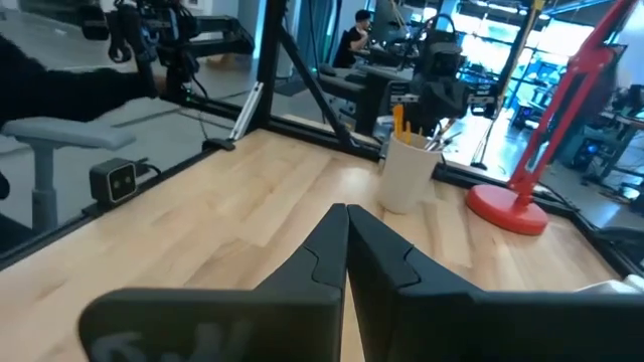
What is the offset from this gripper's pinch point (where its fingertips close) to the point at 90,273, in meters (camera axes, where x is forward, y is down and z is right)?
(0.206, 0.069, -0.234)

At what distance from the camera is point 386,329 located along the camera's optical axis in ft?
0.213

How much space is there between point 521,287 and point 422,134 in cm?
26.9

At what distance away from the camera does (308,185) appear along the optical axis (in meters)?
0.577

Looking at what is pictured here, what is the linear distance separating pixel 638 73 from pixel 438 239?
5.411 m

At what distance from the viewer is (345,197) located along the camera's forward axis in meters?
0.567

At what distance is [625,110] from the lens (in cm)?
421.3

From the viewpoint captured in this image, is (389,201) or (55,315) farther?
(389,201)

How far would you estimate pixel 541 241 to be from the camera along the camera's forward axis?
57.1 centimetres

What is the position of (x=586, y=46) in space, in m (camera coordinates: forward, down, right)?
(0.509, -0.214, 0.420)

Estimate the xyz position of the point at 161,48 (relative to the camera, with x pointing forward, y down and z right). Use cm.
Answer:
(76.0, -31.4, -36.9)

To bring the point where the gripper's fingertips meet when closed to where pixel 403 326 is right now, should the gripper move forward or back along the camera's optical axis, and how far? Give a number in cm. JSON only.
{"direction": "back", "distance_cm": 5.3}

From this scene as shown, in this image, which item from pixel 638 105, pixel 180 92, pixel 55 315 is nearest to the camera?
pixel 55 315

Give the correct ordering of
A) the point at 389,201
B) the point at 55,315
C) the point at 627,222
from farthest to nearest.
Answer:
the point at 627,222, the point at 389,201, the point at 55,315

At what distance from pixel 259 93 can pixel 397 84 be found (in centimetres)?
33.3

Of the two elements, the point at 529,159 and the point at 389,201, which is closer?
the point at 389,201

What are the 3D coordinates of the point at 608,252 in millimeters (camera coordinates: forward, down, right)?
(561, 121, 502)

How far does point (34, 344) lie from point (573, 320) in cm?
34.1

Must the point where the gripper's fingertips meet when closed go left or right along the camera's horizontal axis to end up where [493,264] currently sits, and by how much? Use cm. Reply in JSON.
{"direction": "right", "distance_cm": 24.4}

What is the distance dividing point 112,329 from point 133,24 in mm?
758

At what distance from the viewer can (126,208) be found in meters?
0.415

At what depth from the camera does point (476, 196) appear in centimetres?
63.5

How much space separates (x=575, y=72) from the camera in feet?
1.716

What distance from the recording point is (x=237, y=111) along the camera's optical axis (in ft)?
2.718

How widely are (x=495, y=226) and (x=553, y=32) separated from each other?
4.407m

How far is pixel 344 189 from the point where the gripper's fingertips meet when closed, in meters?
0.487

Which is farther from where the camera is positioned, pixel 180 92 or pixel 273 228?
pixel 180 92
